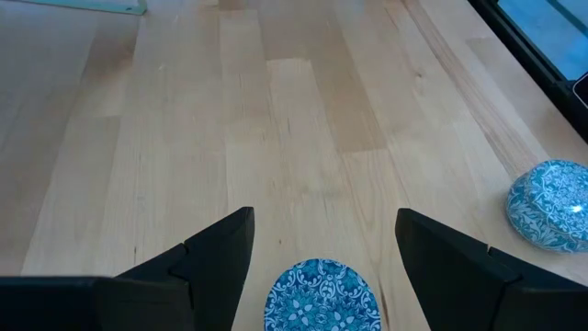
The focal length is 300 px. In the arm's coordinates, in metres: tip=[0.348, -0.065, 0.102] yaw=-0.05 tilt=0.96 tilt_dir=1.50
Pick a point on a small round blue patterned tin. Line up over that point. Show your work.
Small round blue patterned tin: at (322, 300)
Spot straight below the gripper: (311, 275)
Error right in the picture ≈ 0.006 m
Error up in the picture ≈ -0.014 m
Picture right, in the arm's axes = (cos(yaw), sin(yaw)) = (cos(-0.05), sin(-0.05)) = (0.999, -0.050)
Picture up, in the arm's axes = (-sin(yaw), cos(yaw)) = (0.050, 0.999)
Move = error right · picture right + error up · picture up = 0.006 · (0.999, -0.050) + (-0.014) · (0.050, 0.999) = (0.005, -0.014) m
Target = tip + move = (0.348, -0.065) + (0.005, -0.014) = (0.353, -0.079) m
Distance to move = √(0.005² + (-0.014)²) = 0.015 m
Lined up to begin with (within 0.02 m)? 0.015 < 0.02, so yes
